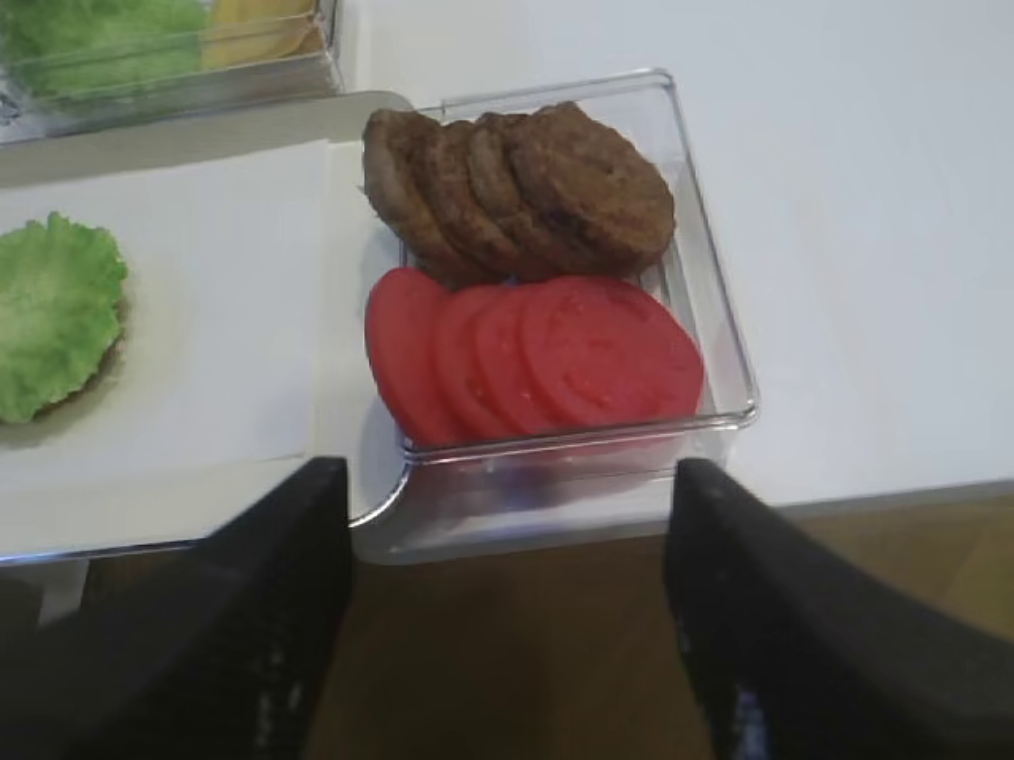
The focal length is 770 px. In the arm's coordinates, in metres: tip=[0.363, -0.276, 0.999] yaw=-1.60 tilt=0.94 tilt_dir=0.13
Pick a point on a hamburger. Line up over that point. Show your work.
Hamburger: at (56, 314)
Where the gripper would land: (611, 687)
Error right in the image ≈ -0.251 m
Error up in the image ≈ 0.168 m
Image right, in the arm's axes = (cos(yaw), sin(yaw)) = (cos(-1.60), sin(-1.60)) = (-0.029, -1.000)
Image up, in the arm's axes = (-sin(yaw), cos(yaw)) = (1.000, -0.029)
Move = error right × image right + error up × image up = -0.251 × (-0.029, -1.000) + 0.168 × (1.000, -0.029) = (0.175, 0.246) m
Goal = tip + move = (0.363, -0.276) + (0.175, 0.246) = (0.538, -0.030) m
Length of the move = √(0.175² + 0.246²) = 0.302 m
Already lined up (within 0.02 m)? 0.302 ≥ 0.02, so no
